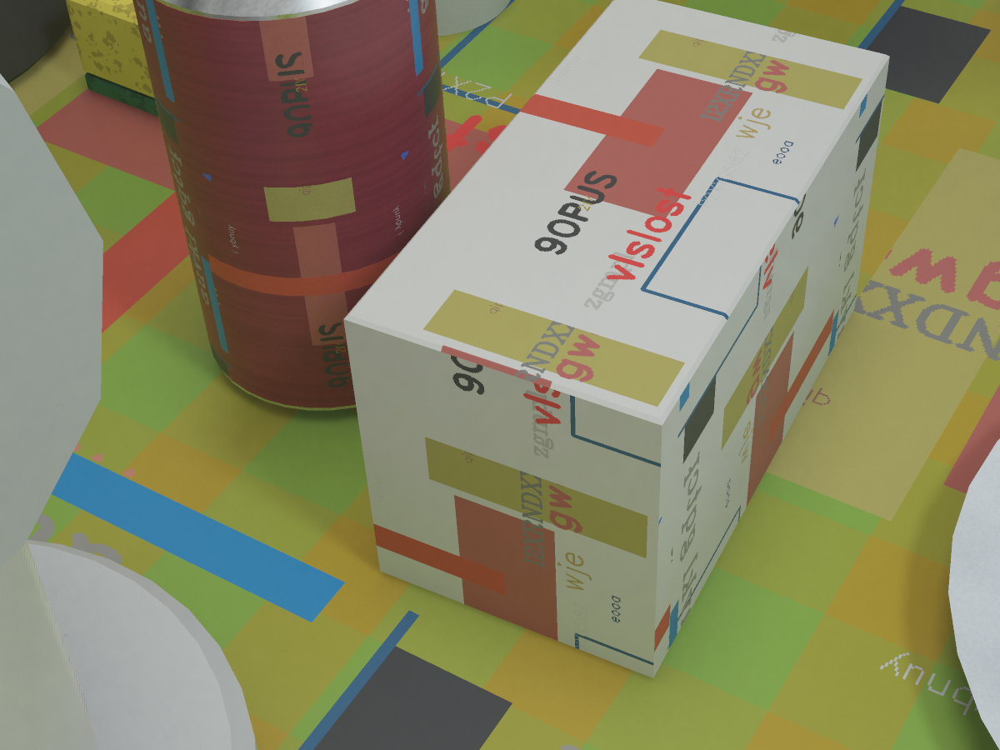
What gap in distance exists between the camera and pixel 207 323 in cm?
42.6

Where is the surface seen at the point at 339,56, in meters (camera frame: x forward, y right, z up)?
(0.353, -0.033, 0.066)

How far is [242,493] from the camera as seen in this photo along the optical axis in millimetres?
409

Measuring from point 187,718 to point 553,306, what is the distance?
106 mm

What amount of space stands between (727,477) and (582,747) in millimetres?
66

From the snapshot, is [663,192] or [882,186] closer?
[663,192]

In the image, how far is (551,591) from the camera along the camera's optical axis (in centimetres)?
36.1

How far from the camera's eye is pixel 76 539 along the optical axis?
1.314ft

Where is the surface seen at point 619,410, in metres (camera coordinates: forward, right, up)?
(0.312, 0.022, -0.007)

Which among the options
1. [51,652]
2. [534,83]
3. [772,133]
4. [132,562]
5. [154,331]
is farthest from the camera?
[534,83]

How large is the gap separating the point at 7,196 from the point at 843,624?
242 millimetres

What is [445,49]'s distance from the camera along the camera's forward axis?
0.54 m

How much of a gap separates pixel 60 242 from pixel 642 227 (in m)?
0.18

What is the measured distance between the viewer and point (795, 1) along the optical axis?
1.813 feet

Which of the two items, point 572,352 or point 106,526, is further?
point 106,526

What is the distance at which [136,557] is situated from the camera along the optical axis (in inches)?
15.58

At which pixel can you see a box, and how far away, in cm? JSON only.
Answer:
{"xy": [617, 323], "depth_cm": 32.8}

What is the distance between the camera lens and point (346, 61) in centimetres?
35.4
